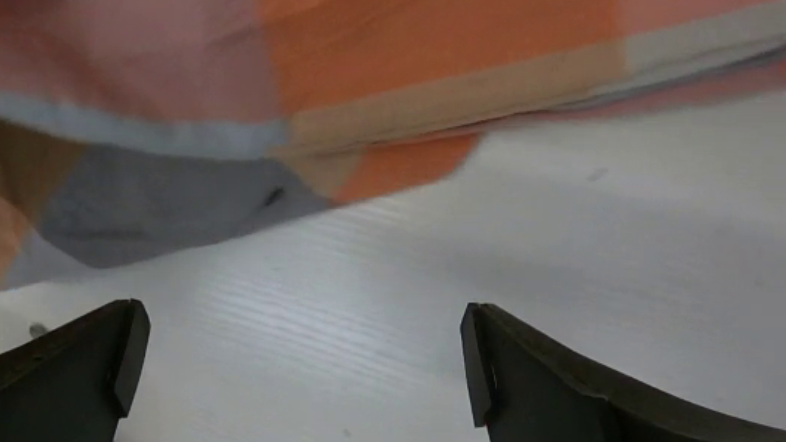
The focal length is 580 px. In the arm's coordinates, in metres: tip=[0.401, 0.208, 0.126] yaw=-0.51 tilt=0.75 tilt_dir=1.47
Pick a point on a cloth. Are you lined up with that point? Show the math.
Cloth: pixel (327, 22)
Spot straight below the gripper: (399, 240)
Offset right in the picture ≈ -0.011 m
Offset up in the picture ≈ 0.080 m
Picture right, in the arm's axes = (cos(yaw), sin(yaw)) = (cos(-0.51), sin(-0.51)) = (0.873, -0.488)
Picture up, in the arm's axes = (-sin(yaw), cos(yaw)) = (0.488, 0.873)
Move = offset right × picture right + offset up × picture up = -0.011 × (0.873, -0.488) + 0.080 × (0.488, 0.873) = (0.029, 0.075) m
Target = tip + move = (0.401, 0.208) + (0.029, 0.075) = (0.430, 0.283) m
Length of the move = √(0.029² + 0.075²) = 0.080 m
Lined up (within 0.02 m)? 0.080 ≥ 0.02, so no
